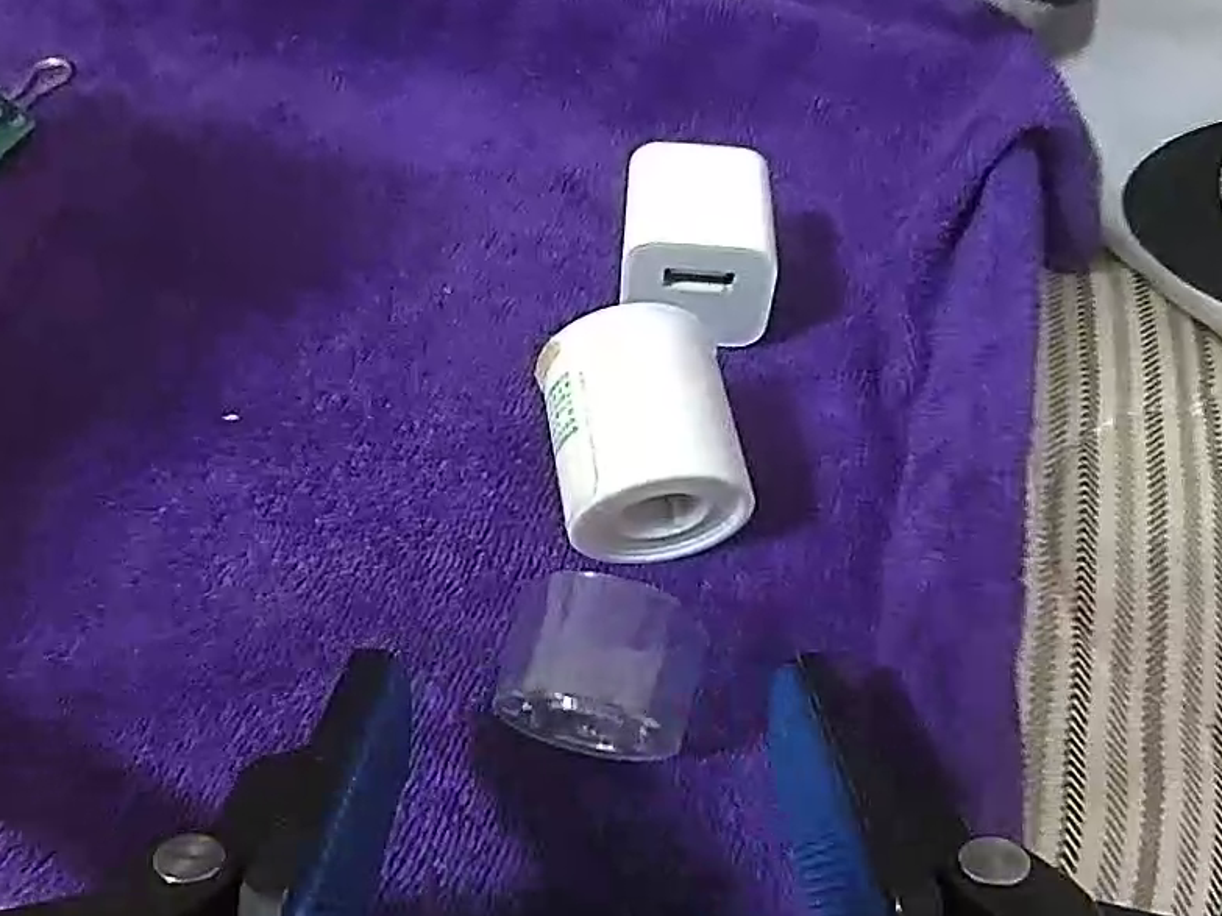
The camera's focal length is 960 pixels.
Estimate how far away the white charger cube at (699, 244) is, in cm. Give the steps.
True size ≈ 2.6 cm
Edge pixels: (623, 238), (775, 251)
Size in pixels = √((775 - 623)² + (251 - 238)²) = 153 px
Depth = focal length × true size / size in pixels = 960 × 2.6 / 153 = 16.3 cm
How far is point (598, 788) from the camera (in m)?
0.134
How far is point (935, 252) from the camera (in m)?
0.175
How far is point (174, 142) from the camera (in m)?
0.218
